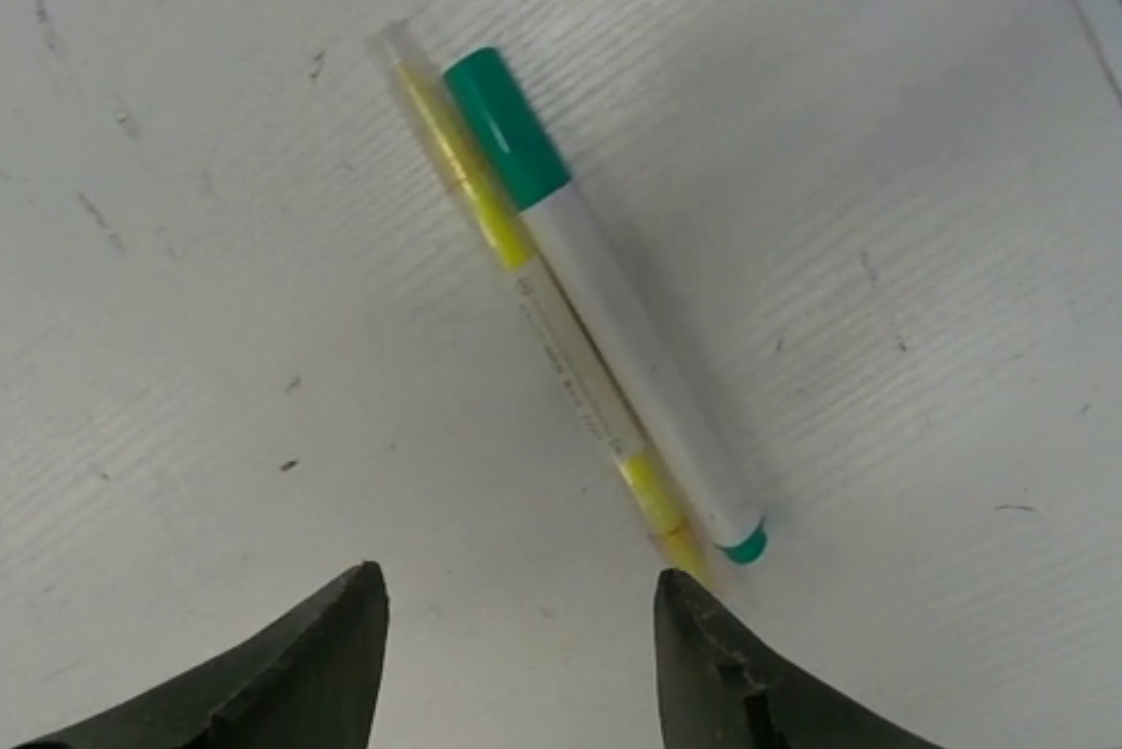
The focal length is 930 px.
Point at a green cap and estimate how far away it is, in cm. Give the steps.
Pixel: (486, 89)
Endpoints: (466, 58), (545, 194)
Span in the image = √((545 − 466)² + (194 − 58)²) = 157 px
True span ≈ 3.0 cm
Depth = focal length × true span ÷ span in the image = 930 × 3.0 ÷ 157 = 17.8 cm
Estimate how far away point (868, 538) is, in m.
0.22
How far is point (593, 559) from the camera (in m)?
0.23
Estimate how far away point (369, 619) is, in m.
0.14
